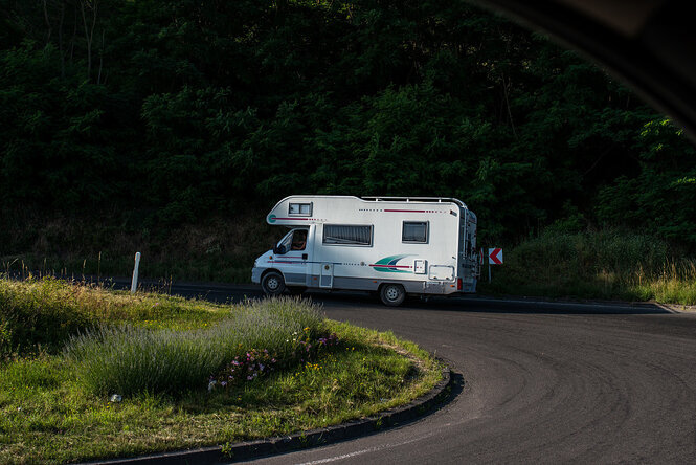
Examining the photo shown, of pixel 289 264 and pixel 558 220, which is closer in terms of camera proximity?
pixel 289 264

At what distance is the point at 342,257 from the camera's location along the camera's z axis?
18922mm

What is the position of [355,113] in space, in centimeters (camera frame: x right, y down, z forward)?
(38, -610, 3031)

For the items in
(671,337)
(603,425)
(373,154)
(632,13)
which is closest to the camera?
(632,13)

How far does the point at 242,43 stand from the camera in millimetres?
33562

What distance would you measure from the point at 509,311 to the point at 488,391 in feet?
30.4

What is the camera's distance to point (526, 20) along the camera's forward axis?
33.9 inches

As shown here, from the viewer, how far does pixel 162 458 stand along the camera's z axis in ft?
17.5

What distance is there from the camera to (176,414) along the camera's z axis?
639 centimetres

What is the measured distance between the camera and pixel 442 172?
1046 inches

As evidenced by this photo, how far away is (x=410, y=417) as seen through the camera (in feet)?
23.5

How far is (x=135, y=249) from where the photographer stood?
29219 mm

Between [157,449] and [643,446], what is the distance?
4.78m

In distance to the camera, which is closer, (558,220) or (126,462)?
(126,462)

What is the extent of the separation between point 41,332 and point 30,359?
1521 mm

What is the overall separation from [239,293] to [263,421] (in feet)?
46.4

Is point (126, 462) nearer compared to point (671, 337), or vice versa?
point (126, 462)

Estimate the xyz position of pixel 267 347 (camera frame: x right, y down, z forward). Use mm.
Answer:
(-1167, 1660, 8547)

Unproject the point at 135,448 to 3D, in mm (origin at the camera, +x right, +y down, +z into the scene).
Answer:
(-1941, 1975, 5391)

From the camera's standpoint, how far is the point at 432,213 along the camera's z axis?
1784cm

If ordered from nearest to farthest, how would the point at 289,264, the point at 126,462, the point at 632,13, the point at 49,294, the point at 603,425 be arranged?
the point at 632,13 < the point at 126,462 < the point at 603,425 < the point at 49,294 < the point at 289,264

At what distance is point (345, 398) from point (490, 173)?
2039 cm

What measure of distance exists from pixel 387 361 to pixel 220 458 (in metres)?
3.95
